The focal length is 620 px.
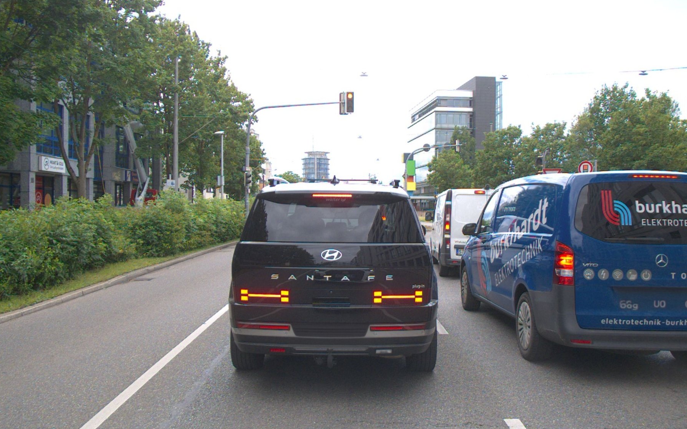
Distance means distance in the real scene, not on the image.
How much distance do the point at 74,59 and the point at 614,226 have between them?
2434 cm

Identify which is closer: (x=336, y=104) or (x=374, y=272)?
(x=374, y=272)

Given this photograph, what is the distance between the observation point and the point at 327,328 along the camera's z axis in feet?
16.1

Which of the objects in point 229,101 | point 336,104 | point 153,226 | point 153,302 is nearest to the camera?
point 153,302

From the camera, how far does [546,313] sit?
5.90 m

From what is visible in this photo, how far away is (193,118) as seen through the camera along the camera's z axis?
4271cm

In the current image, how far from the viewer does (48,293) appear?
36.1ft

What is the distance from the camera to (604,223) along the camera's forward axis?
5444 mm

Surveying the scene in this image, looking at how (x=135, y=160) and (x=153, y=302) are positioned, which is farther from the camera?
(x=135, y=160)

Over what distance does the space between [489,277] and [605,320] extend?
2.81m

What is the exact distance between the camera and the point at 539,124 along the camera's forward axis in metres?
59.0

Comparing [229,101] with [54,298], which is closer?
[54,298]

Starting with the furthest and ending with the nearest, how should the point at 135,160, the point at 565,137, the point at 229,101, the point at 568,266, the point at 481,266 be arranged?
1. the point at 565,137
2. the point at 229,101
3. the point at 135,160
4. the point at 481,266
5. the point at 568,266

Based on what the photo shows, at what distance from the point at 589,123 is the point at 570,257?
199 feet

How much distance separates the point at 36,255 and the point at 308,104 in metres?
19.1

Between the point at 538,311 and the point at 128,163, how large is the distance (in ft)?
144

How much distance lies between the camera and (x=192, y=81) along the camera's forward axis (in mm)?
44827

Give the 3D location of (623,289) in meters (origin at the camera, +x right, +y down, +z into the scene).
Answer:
(2.49, 0.64, 5.44)

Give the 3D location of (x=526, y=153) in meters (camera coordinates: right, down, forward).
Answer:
(18.08, -5.78, 60.47)

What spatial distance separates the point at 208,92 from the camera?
1829 inches

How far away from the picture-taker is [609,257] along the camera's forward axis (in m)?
5.41

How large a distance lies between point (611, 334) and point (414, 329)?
1821mm

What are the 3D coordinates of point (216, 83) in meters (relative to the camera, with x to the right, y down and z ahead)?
(-9.83, -9.73, 48.07)
